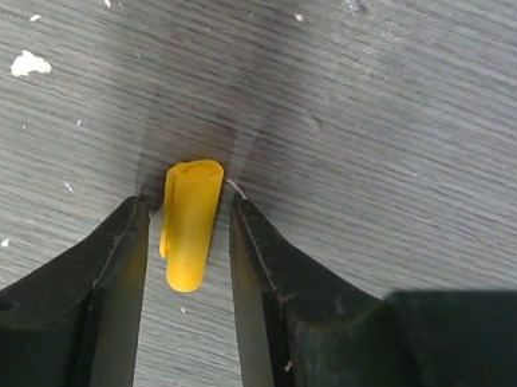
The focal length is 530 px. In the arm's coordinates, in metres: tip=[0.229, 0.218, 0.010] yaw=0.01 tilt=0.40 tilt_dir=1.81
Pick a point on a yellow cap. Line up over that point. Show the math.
Yellow cap: at (192, 196)
Spot straight below the gripper: (187, 208)
Offset right in the picture ≈ 0.002 m
Offset up in the picture ≈ 0.008 m
Picture right, in the arm's axes = (cos(yaw), sin(yaw)) = (cos(0.01), sin(0.01)) = (1.000, 0.010)
Picture up, in the arm's axes = (-sin(yaw), cos(yaw)) = (-0.010, 1.000)
Move = offset right × picture right + offset up × picture up = 0.002 × (1.000, 0.010) + 0.008 × (-0.010, 1.000) = (0.002, 0.008) m
Target = tip + move = (0.229, 0.218) + (0.002, 0.008) = (0.231, 0.226) m
Length of the move = √(0.002² + 0.008²) = 0.008 m
Lined up to begin with (within 0.02 m)? 0.008 < 0.02, so yes
